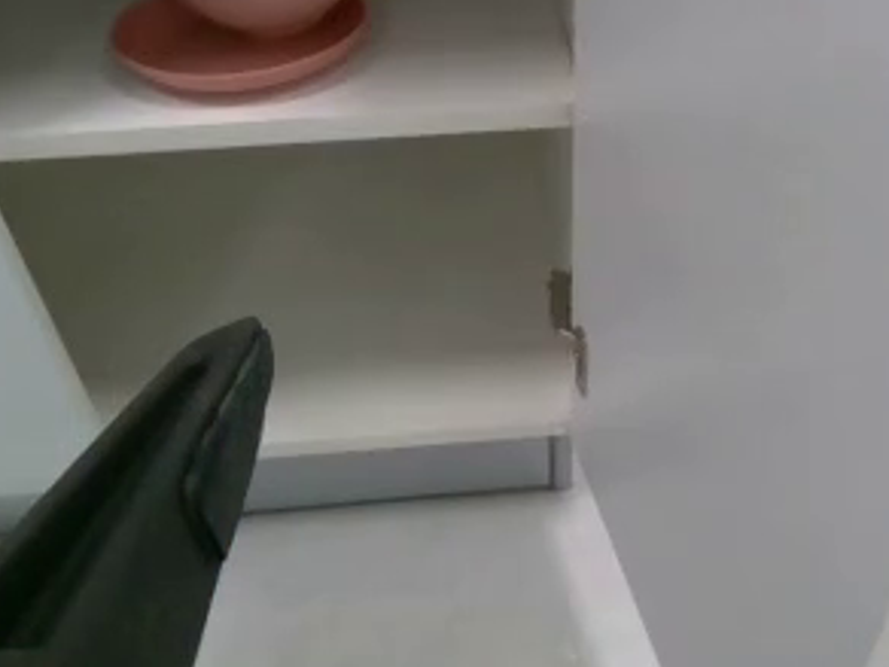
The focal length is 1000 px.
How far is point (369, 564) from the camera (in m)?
0.875
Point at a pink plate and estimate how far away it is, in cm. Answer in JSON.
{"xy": [187, 53], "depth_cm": 66.0}
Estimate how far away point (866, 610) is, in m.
0.334
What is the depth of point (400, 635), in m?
0.831
